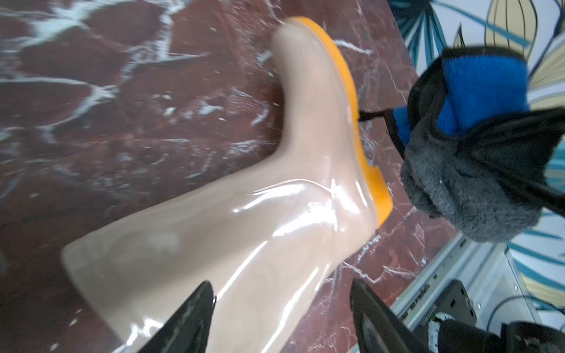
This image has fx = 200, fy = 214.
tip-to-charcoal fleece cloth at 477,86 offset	13.6 centimetres to the right / 7.8 centimetres up / 8.6 centimetres forward.
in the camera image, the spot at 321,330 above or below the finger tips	Below.
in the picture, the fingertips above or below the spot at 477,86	Below.
